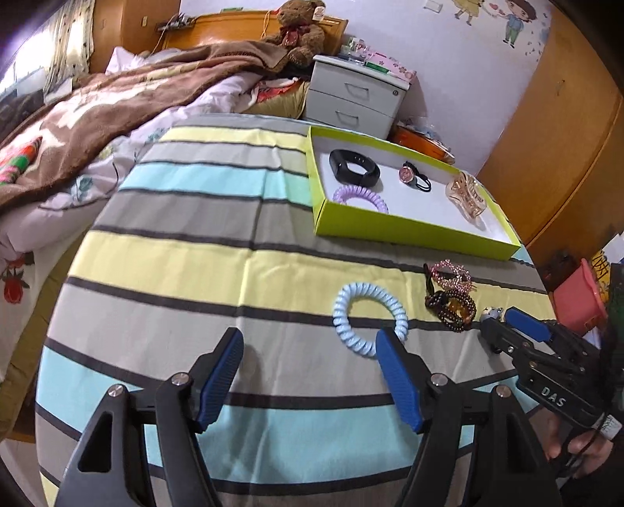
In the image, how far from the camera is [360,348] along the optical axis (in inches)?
5.40

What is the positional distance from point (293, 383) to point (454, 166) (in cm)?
156.8

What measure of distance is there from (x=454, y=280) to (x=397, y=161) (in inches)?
7.30

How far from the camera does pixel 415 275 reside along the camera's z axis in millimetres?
187

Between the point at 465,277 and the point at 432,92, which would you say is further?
the point at 432,92

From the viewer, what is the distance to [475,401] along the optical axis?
64mm

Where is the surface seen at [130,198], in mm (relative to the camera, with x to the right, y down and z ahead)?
(-163, -64, 168)

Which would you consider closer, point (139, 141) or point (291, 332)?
point (291, 332)

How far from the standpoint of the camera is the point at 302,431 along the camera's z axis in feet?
0.348

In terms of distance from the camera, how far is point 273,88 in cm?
74.3

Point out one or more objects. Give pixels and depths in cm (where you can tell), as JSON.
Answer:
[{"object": "light-blue coil tie", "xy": [369, 312]}, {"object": "lime-green tray", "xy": [410, 230], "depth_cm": 18.6}, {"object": "striped table", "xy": [194, 254], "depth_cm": 15.3}, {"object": "brown blanket", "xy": [116, 113]}]

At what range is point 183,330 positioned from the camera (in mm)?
123

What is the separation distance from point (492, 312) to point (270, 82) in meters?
1.027

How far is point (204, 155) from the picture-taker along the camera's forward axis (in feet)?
0.736

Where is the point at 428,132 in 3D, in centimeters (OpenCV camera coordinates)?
(65.9, -74.4, 103.9)

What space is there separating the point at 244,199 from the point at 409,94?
1.360 m

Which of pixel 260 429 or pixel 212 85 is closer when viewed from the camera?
pixel 260 429

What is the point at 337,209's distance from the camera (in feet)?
0.545
